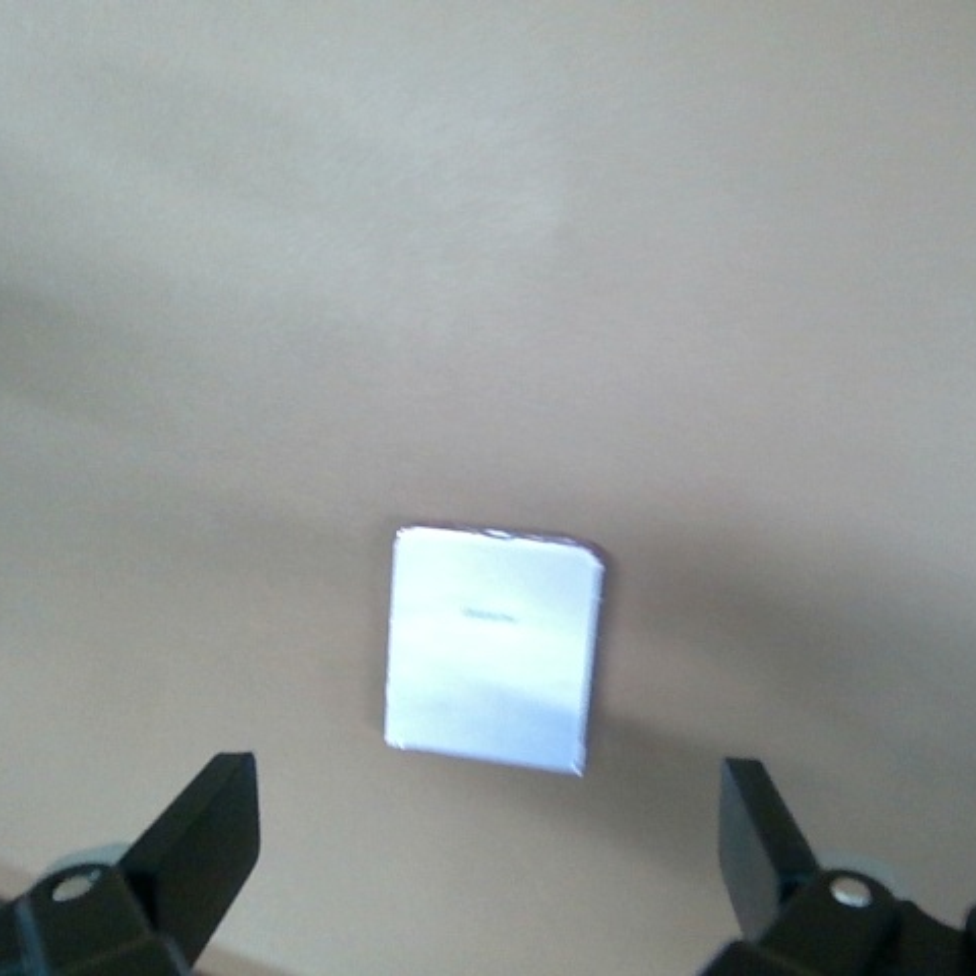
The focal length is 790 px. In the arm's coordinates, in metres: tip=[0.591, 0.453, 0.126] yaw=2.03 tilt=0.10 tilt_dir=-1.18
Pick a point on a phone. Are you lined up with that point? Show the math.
Phone: at (495, 608)
Where the gripper would land: (548, 622)
Gap right in the image ≈ -0.019 m
Gap up in the image ≈ 0.005 m
Image right, in the arm's axes = (cos(yaw), sin(yaw)) = (cos(2.03), sin(2.03)) = (-0.443, 0.896)
Image up, in the arm's axes = (-sin(yaw), cos(yaw)) = (-0.896, -0.443)
Move = gap right × image right + gap up × image up = -0.019 × (-0.443, 0.896) + 0.005 × (-0.896, -0.443) = (0.004, -0.019) m
Target = tip + move = (0.591, 0.453) + (0.004, -0.019) = (0.595, 0.434) m
Distance to move = √(0.004² + (-0.019)²) = 0.019 m
Lined up (within 0.02 m)? 0.019 < 0.02, so yes
